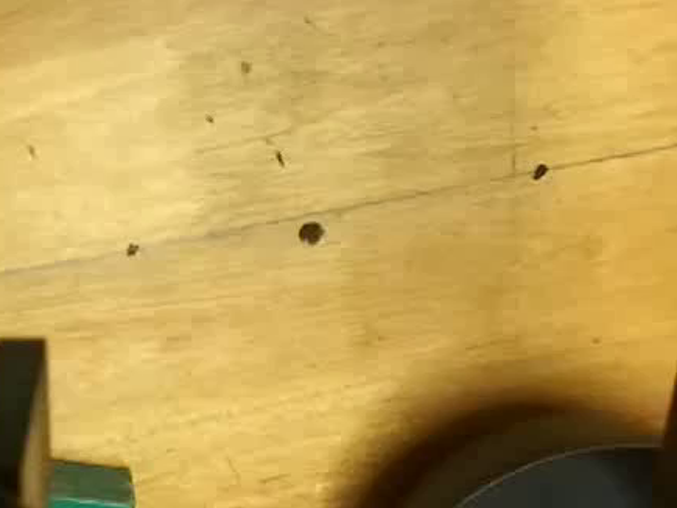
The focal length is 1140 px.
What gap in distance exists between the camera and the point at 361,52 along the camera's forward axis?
0.451m

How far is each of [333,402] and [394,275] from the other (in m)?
0.063

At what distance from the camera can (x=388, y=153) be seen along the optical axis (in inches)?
18.45

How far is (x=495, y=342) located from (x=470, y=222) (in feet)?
0.188

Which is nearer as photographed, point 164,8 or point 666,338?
point 164,8

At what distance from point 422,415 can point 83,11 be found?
229 millimetres

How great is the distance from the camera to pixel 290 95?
45.1 centimetres

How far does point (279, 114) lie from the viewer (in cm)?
45.2

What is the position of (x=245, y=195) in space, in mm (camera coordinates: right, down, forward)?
(-38, -23, 460)

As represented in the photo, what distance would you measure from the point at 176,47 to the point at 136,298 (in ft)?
0.340

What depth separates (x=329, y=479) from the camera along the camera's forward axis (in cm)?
51.8

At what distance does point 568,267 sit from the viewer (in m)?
0.504

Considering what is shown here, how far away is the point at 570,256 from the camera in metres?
0.502

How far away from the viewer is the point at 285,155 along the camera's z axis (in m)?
0.458

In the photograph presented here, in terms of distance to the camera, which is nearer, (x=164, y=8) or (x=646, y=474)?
(x=164, y=8)

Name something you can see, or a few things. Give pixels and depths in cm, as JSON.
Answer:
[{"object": "block", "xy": [92, 507], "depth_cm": 47.6}]

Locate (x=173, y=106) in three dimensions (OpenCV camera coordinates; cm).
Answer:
(-6.4, -5.7, 44.0)
